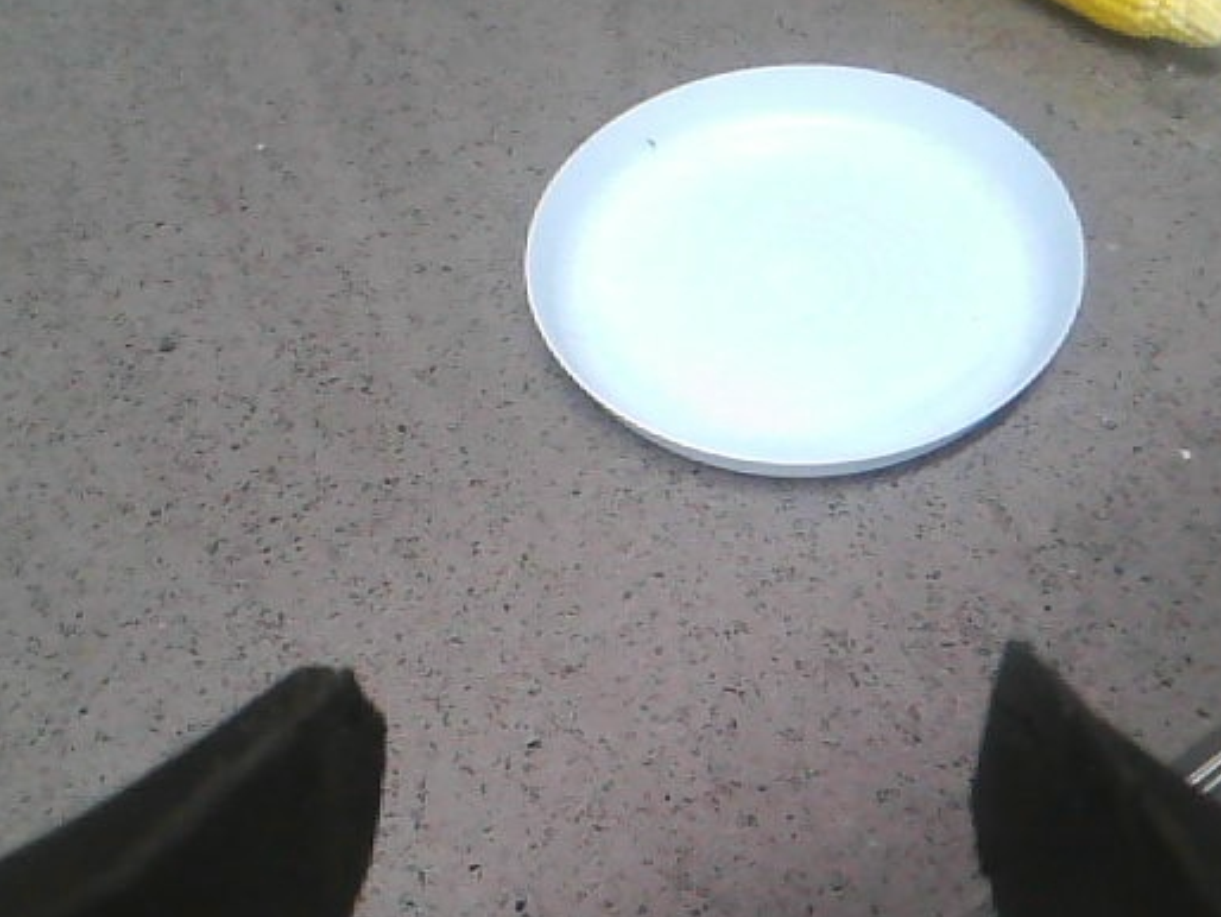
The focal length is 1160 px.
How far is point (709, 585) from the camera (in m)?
0.338
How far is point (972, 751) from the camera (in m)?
0.306
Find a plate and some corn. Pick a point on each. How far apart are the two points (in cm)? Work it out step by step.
Plate: at (801, 269), depth ≈ 40.1 cm
Corn: at (1186, 8), depth ≈ 43.4 cm
Gap across the image ≈ 17.8 cm
Depth gap = 43.4 - 40.1 = 3.3 cm
Straight-line distance = √(gap across the image² + depth gap²) = √(17.8² + 3.3²) = 18.1 cm
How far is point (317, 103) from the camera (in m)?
0.476
